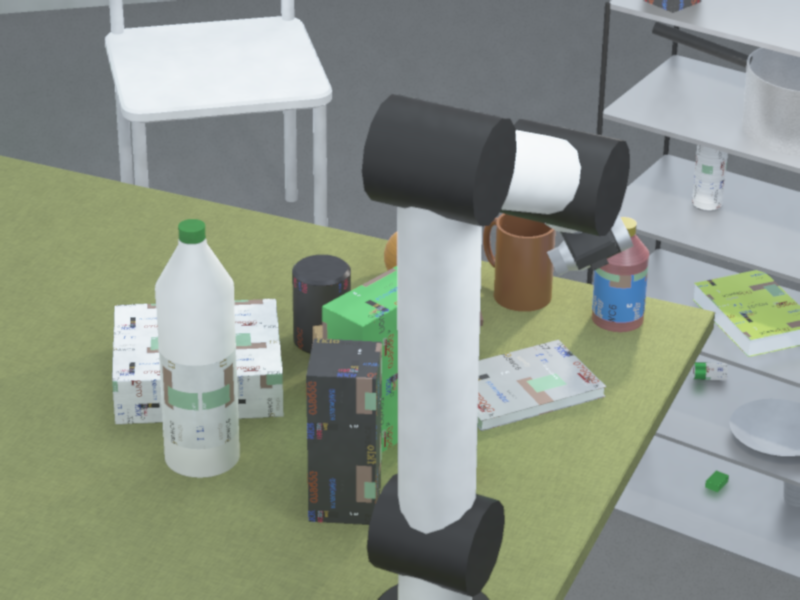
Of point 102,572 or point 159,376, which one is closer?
point 102,572

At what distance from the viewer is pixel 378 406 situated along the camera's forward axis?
234.7 cm

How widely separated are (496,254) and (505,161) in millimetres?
862

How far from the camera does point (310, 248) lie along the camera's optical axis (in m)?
2.924

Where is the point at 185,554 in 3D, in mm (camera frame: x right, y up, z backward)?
(-237, -281, -2346)

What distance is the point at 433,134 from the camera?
1.874 meters

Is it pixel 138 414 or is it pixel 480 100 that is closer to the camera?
pixel 138 414

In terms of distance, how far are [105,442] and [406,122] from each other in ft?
2.627

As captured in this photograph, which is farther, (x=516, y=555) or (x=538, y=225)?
(x=538, y=225)

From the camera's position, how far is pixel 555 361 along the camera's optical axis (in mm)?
2659

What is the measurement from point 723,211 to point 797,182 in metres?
1.437

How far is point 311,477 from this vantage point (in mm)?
2365

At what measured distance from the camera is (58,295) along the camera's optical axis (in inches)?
110.66

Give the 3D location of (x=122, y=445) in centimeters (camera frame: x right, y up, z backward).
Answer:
(-32.9, -17.3, -252.1)

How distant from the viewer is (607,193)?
7.001ft

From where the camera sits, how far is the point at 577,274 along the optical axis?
4.706 m

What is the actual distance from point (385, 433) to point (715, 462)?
5.612 ft

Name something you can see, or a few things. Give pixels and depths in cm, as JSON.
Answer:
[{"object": "mug", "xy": [521, 262], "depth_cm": 275.0}, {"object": "book", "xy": [532, 384], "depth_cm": 261.4}]
